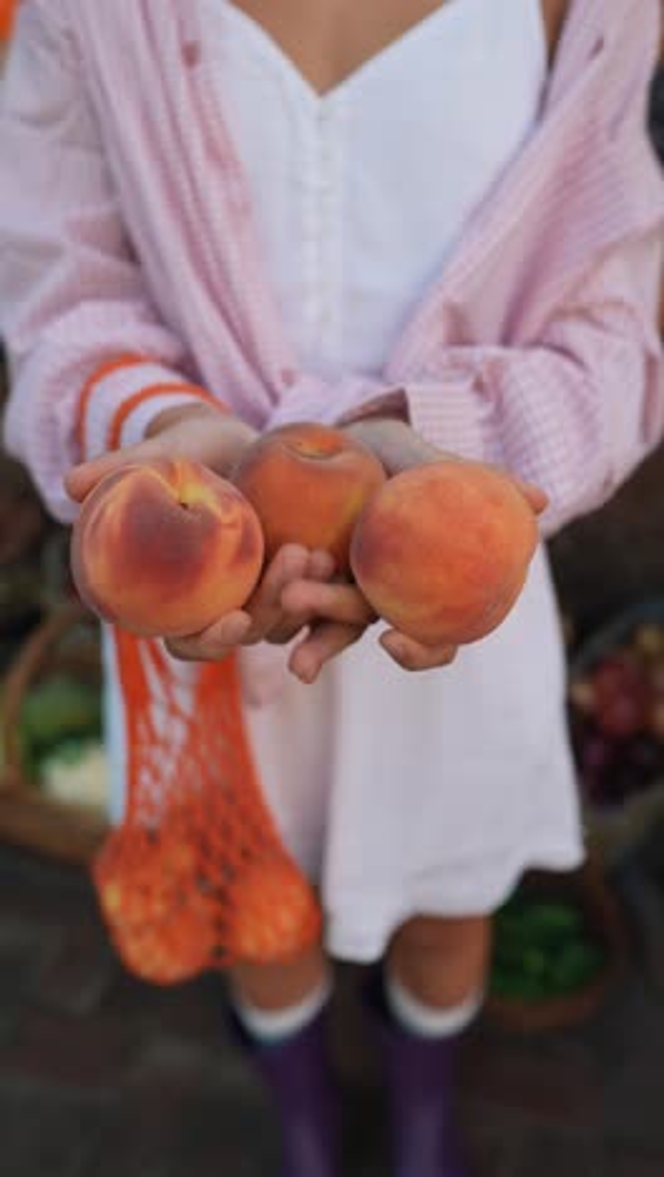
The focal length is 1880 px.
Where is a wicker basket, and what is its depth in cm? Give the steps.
Pixel: (604, 934)
Edge pixels: (539, 1032), (599, 866)
Size in pixels = √((599 − 539)² + (1032 − 866)²) = 177 px
Physical size ≈ 20.9 cm
Distance from the camera = focal length × physical size ÷ size in pixels = 1880 × 20.9 ÷ 177 = 222.0 cm
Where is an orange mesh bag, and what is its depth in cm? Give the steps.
Pixel: (194, 831)
Edge pixels: (157, 642), (217, 967)
Size in pixels = √((217 − 157)² + (967 − 642)²) = 330 px
Physical size ≈ 28.4 cm
Distance from the camera = focal length × physical size ÷ size in pixels = 1880 × 28.4 ÷ 330 = 161.8 cm
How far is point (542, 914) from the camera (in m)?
2.274
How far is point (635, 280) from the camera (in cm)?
156.5
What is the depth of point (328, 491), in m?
1.263
